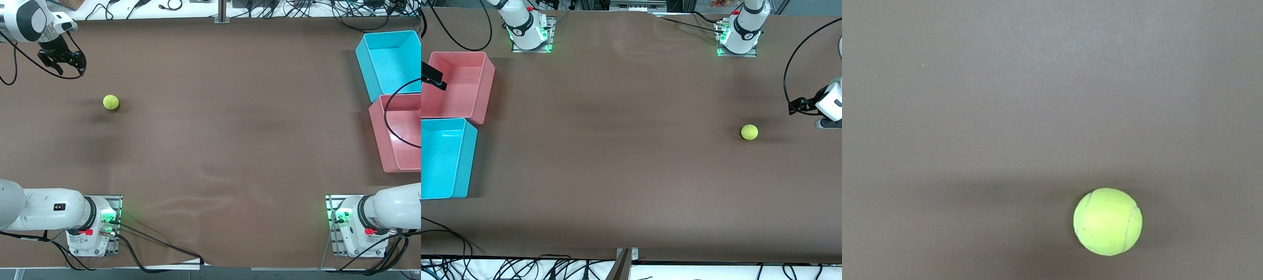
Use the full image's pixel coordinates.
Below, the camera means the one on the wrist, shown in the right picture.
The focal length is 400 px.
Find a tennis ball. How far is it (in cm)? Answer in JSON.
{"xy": [1108, 221], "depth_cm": 37.1}
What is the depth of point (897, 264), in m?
0.45
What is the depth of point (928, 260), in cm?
44.7
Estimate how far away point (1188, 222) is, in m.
0.42
